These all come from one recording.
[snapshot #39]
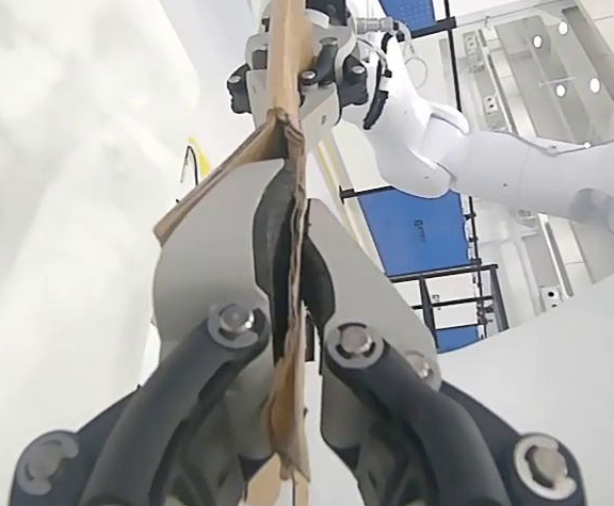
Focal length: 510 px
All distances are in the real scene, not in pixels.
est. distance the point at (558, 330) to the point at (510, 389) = 0.07 meters
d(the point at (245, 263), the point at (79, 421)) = 0.37 meters
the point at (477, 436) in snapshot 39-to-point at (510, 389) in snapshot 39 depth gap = 0.40 meters
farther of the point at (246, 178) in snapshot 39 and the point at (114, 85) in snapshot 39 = The point at (114, 85) in snapshot 39
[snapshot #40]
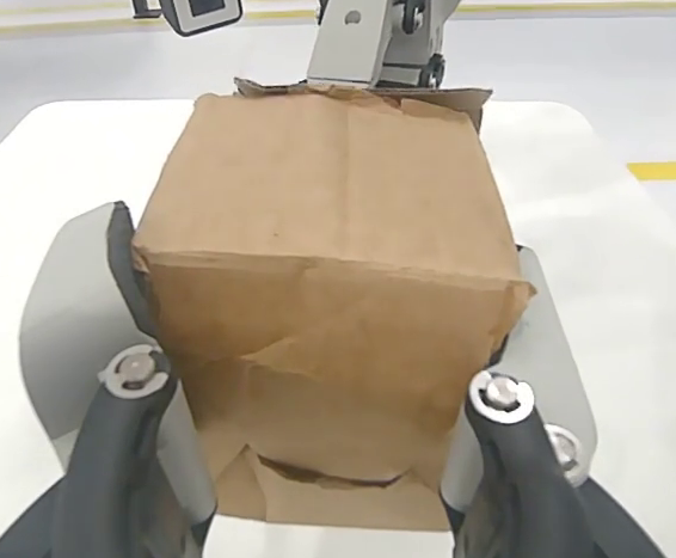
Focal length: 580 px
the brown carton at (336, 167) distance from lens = 0.11 meters
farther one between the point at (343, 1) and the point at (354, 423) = The point at (343, 1)
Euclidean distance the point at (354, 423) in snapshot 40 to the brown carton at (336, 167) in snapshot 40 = 0.05 meters
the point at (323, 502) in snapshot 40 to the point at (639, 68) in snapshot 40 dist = 2.57 meters
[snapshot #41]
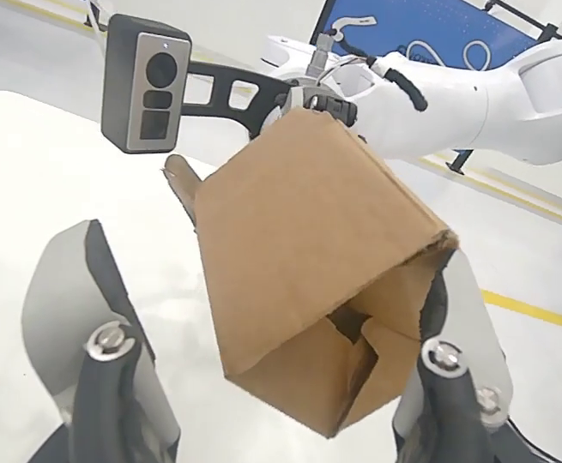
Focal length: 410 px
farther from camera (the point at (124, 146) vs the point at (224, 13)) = The point at (224, 13)
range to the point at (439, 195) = 2.78 meters
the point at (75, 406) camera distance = 0.07 meters
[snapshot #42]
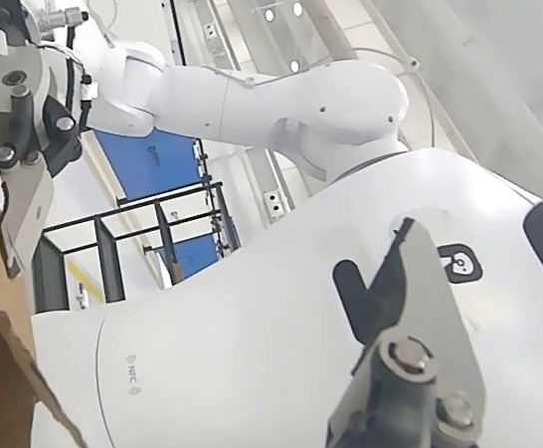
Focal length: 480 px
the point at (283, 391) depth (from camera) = 0.43 meters
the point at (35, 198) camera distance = 0.18 meters
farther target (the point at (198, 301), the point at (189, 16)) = The point at (189, 16)
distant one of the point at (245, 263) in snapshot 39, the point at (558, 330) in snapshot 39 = The point at (558, 330) in snapshot 39
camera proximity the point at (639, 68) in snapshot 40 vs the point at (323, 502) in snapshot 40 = The point at (323, 502) in snapshot 40
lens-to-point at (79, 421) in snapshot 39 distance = 0.41 meters
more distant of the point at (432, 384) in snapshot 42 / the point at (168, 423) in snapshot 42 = The point at (168, 423) in snapshot 42
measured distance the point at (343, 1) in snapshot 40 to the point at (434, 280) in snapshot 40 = 0.13 meters
